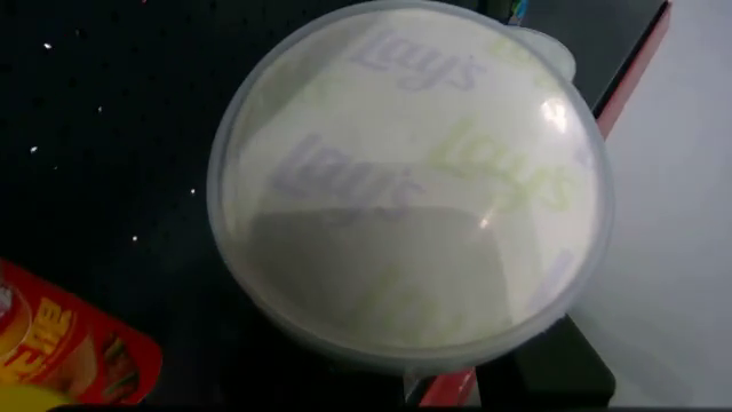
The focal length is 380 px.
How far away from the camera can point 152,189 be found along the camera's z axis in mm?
359

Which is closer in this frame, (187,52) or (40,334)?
(40,334)

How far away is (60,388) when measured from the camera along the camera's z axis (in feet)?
0.78

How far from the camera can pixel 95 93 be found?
0.937ft

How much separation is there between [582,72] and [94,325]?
0.60 m

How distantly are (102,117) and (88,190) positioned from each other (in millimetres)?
66

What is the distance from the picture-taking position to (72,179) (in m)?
0.30

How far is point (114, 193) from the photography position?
33.4 cm

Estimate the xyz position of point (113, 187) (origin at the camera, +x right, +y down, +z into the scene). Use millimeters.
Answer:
(-224, -21, 331)

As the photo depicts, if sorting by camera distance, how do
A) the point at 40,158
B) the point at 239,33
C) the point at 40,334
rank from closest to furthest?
the point at 40,334
the point at 40,158
the point at 239,33

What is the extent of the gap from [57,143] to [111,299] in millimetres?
158

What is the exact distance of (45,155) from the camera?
0.28 metres

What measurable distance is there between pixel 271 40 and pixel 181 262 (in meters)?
0.25

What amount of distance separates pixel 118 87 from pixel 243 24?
0.407 feet

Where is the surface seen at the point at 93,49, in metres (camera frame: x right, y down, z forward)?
(-0.199, -0.118, 0.271)

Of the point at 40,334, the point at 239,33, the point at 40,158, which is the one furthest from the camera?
the point at 239,33

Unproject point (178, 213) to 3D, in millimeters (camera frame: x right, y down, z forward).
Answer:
(-195, 3, 390)

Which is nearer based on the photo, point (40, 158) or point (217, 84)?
point (40, 158)

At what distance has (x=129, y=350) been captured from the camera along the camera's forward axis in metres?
0.29

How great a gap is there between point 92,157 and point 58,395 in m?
0.18

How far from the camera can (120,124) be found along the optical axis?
1.016ft

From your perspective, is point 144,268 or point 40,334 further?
point 144,268

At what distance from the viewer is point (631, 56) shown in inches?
20.33
